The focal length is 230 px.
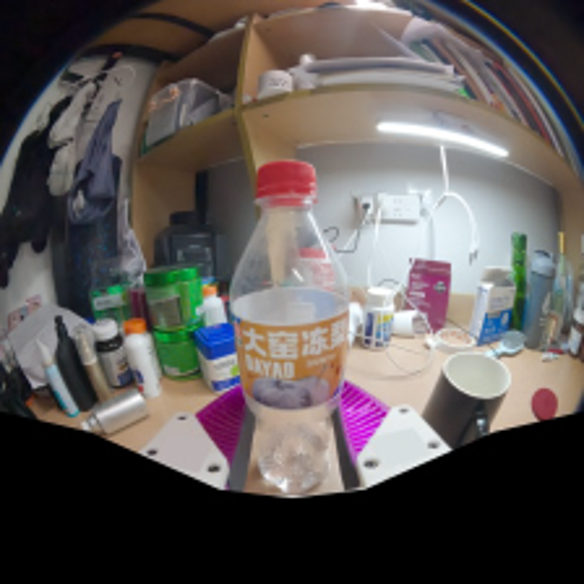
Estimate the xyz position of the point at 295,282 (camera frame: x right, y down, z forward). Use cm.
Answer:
(0.1, -0.3, 8.3)

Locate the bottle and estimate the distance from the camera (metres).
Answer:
(288, 327), 0.083 metres

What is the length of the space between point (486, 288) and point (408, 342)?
211 millimetres

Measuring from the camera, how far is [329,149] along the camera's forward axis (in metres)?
0.63

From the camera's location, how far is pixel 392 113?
0.993 feet

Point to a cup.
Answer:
(473, 392)

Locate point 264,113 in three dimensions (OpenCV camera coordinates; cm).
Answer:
(-5.5, -34.0, 33.4)

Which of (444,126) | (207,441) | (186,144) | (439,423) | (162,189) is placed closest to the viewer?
(207,441)

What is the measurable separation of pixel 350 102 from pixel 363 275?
502mm

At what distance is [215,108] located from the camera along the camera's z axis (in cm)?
42.5

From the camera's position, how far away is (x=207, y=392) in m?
0.30

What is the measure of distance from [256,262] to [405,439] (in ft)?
0.30

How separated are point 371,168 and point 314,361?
2.258 ft

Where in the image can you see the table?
[522,387]

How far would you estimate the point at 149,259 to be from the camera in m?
0.56

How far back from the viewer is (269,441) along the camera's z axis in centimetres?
10.3

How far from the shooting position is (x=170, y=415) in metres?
0.24

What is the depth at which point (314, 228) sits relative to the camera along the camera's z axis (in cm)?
9.1

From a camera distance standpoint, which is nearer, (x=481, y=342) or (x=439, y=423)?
(x=439, y=423)
